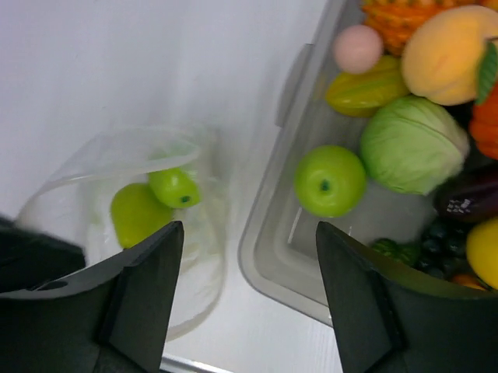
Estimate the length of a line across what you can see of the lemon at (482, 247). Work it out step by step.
Physical span ~ 5.3 cm
Edge pixels: (482, 223), (482, 279)
Apparent span = 279 - 223 = 56 px
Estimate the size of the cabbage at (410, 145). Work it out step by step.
Physical span ~ 9.1 cm
Edge pixels: (380, 110), (441, 182)
Apparent span = sqrt((441 - 380)**2 + (182 - 110)**2) = 94 px
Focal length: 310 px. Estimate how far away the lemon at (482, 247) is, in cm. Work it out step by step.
Depth = focal length * physical span / apparent span = 310 * 5.3 / 56 = 29.3 cm
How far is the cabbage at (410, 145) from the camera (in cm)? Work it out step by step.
Depth = focal length * physical span / apparent span = 310 * 9.1 / 94 = 30.0 cm
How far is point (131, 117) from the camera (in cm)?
45.8
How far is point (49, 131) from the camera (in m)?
0.496
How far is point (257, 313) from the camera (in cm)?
39.4
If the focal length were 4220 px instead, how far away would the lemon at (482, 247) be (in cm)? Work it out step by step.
Depth = focal length * physical span / apparent span = 4220 * 5.3 / 56 = 399.4 cm
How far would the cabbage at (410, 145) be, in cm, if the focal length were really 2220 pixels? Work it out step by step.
Depth = focal length * physical span / apparent span = 2220 * 9.1 / 94 = 214.9 cm
